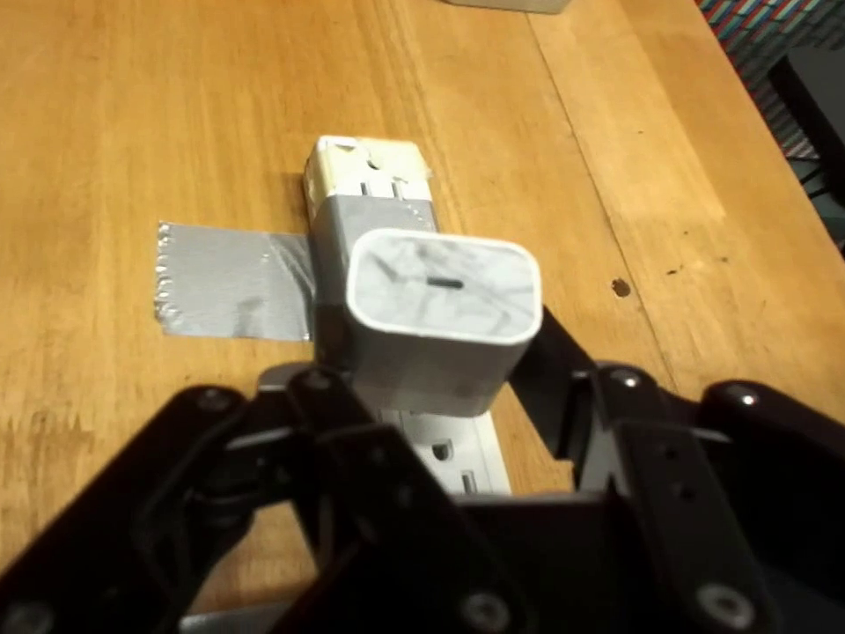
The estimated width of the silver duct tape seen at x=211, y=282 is 58 mm.
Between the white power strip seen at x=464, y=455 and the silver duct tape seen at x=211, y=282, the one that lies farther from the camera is the silver duct tape.
